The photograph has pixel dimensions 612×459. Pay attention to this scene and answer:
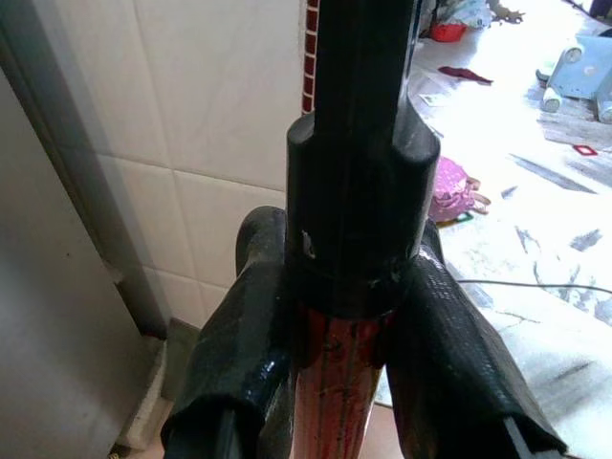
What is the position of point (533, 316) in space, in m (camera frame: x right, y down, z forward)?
(0.557, 0.222, 0.961)

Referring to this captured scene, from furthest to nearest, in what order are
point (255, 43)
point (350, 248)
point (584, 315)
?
point (584, 315), point (255, 43), point (350, 248)

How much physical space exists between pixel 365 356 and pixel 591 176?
1676 millimetres

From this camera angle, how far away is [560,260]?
1097mm

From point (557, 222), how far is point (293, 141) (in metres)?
1.39

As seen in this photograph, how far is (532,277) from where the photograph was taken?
1049mm

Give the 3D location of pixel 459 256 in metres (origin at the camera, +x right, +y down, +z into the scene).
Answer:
(0.423, 0.082, 1.089)

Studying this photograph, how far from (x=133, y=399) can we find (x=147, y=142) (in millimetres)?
480

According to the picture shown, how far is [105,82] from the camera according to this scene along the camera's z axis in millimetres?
469

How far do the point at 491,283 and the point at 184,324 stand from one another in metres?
0.77

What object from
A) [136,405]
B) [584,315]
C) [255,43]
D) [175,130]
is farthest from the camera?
[584,315]

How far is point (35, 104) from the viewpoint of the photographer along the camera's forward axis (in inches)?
20.65

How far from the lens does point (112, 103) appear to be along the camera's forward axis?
1.601 ft

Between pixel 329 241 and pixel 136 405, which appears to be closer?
pixel 329 241

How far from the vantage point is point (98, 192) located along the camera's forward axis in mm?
615

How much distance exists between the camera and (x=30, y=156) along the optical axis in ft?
1.35

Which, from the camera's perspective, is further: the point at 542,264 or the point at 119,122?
the point at 542,264

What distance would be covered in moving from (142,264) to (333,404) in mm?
704

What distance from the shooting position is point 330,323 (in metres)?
0.07

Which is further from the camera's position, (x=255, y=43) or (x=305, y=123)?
(x=255, y=43)

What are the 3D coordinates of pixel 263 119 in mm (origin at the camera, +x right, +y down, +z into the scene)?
(-49, -120, 434)

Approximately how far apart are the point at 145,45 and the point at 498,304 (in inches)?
37.35

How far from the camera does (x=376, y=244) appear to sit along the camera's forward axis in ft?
0.20
